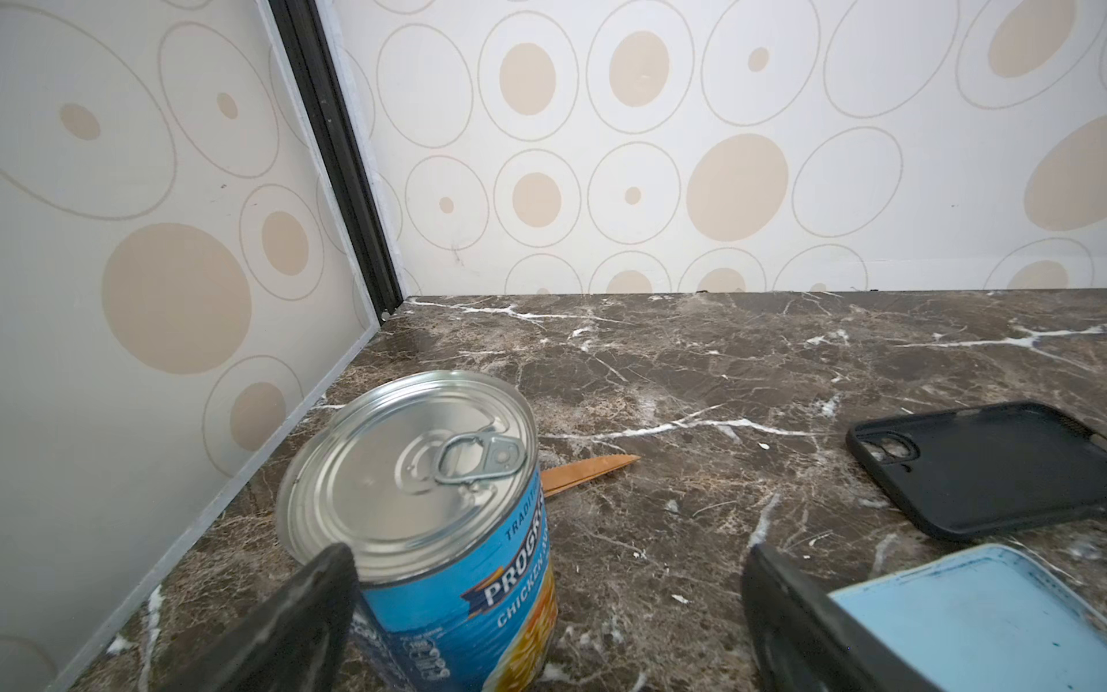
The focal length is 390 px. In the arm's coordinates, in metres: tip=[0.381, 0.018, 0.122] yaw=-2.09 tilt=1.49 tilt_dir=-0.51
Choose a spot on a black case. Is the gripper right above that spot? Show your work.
Black case: at (1005, 467)
Where the gripper would land: below the picture
Error right in the picture: about 0.273 m
Error up in the picture: about 0.107 m
Picture right, in the arm's axes = (cos(yaw), sin(yaw)) = (cos(-2.09), sin(-2.09)) = (-0.496, -0.868)
Picture up, in the arm's axes = (-sin(yaw), cos(yaw)) = (0.868, -0.496)
Move = error right * picture right + error up * picture up = 0.273 * (-0.496, -0.868) + 0.107 * (0.868, -0.496) = (-0.043, -0.290) m
Goal = tip + move = (0.381, 0.018) + (-0.043, -0.290) = (0.338, -0.272) m
Length of the move = sqrt((-0.043)^2 + (-0.290)^2) = 0.293 m
Lined up (within 0.02 m)? 0.293 >= 0.02, so no
